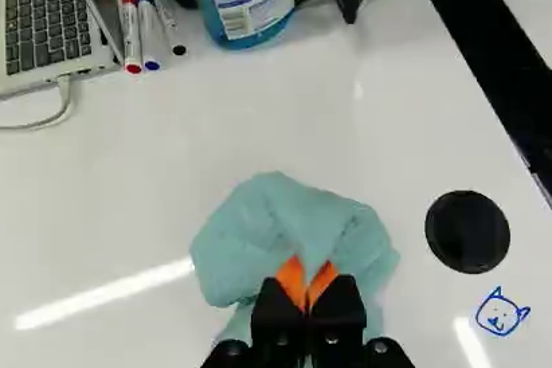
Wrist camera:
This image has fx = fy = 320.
The physical width of the blue doodle comes out to four centimetres.
The direct distance between the blue doodle and the desk works out to forty-four centimetres.
